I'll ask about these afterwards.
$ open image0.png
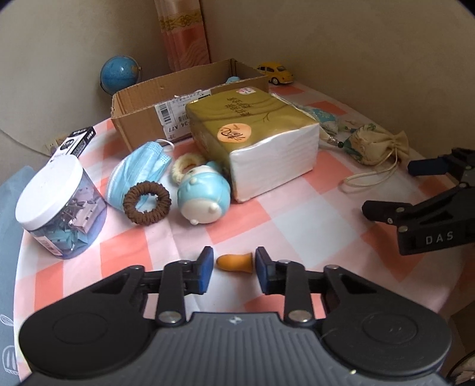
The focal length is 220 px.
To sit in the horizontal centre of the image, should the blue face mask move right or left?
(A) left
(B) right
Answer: B
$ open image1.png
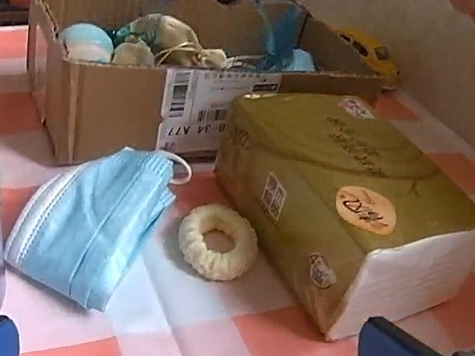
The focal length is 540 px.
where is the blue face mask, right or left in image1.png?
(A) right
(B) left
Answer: B
